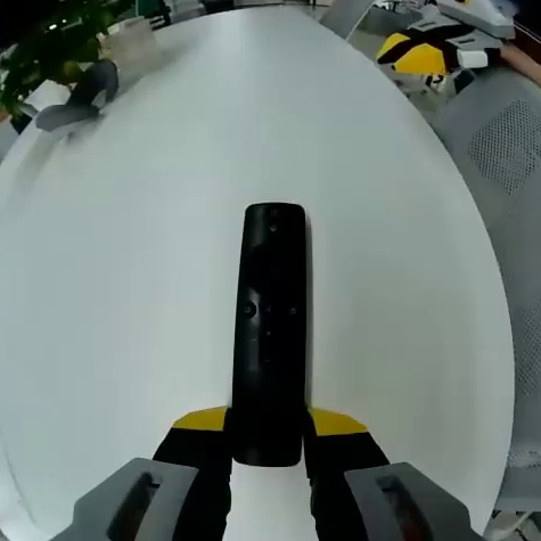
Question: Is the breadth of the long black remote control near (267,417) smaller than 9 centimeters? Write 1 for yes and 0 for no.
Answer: 1

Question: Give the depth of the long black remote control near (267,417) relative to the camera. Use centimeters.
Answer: 10.7

